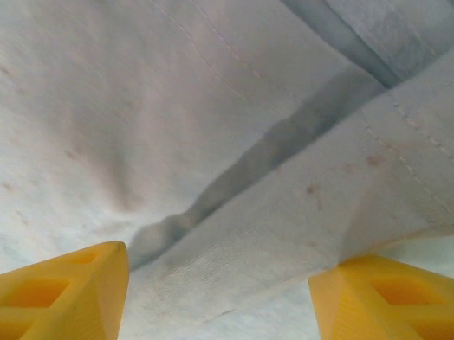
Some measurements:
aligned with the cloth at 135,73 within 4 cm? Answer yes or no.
no

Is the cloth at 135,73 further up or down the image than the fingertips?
up

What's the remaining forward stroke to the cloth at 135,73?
approximately 1.7 cm

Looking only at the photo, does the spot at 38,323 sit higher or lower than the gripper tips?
lower

